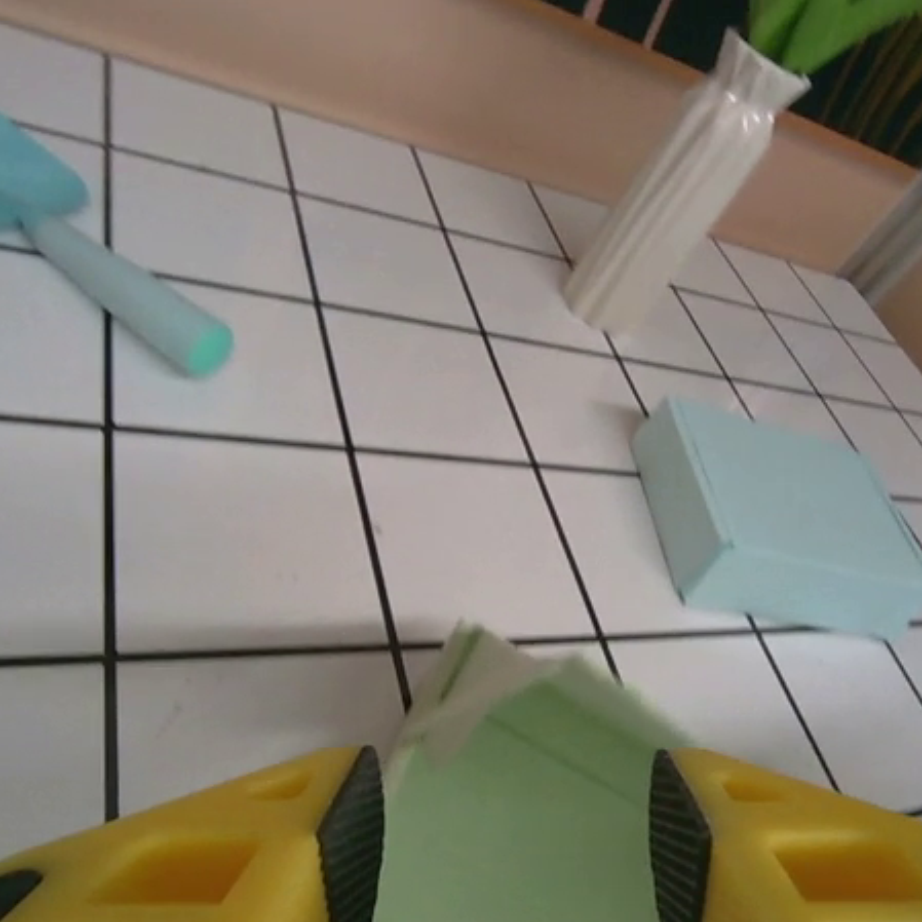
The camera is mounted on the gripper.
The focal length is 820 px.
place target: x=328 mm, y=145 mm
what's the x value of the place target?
328 mm
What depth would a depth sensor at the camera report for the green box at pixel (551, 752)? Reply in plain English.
Its depth is about 11.8 in.
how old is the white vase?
Can't tell from a photo.
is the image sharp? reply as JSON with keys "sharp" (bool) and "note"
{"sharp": false, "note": "soft and a bit blurry overall"}
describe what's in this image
A yellow gripper with dark ribbed pads is at a pale green object on a white tiled surface, with a light blue box, a white vase holding something green, and a blue tool with a pale handle further back.
